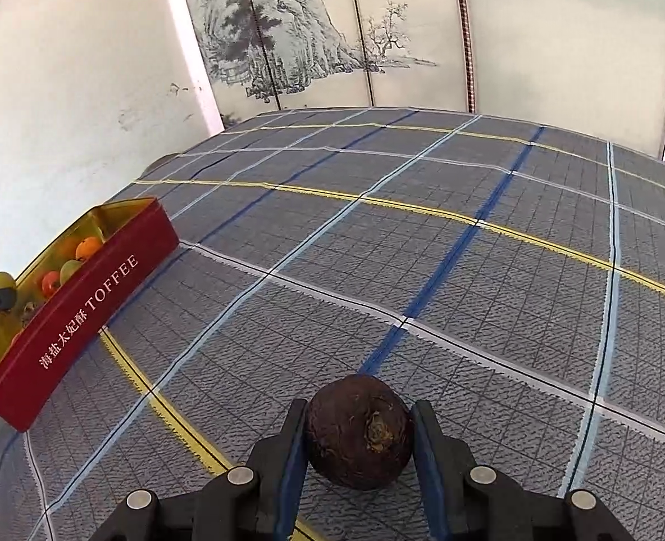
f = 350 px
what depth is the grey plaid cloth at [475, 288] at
18.3 centimeters
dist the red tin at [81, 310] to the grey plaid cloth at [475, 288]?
28.2 centimeters
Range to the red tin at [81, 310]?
22.1 centimeters
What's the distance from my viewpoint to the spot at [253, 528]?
5.5 centimeters
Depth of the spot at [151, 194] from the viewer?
48.8 centimeters
